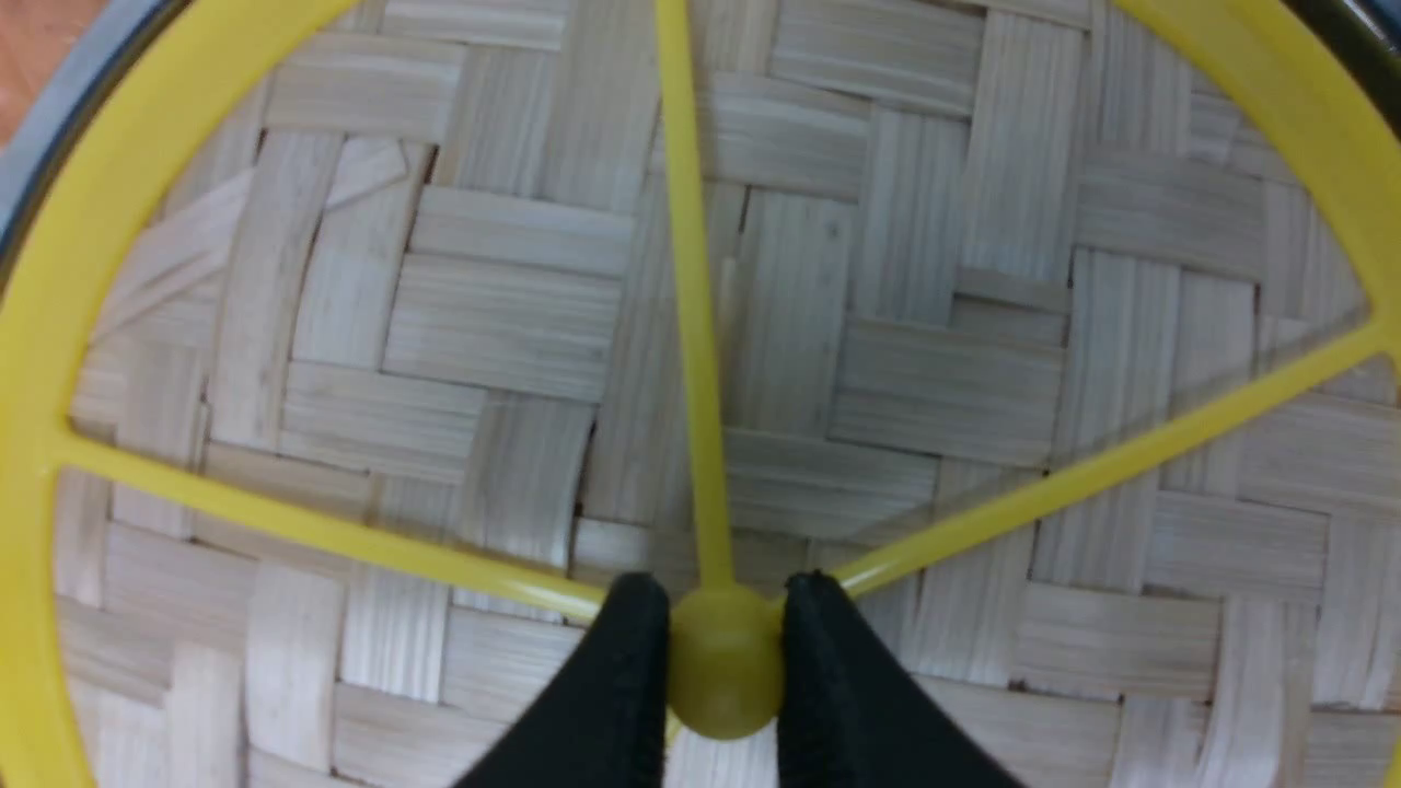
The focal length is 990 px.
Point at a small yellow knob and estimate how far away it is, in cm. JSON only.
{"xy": [727, 638], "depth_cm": 10.4}
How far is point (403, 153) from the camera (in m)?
0.13
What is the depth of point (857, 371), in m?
0.12
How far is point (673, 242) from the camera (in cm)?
12.5
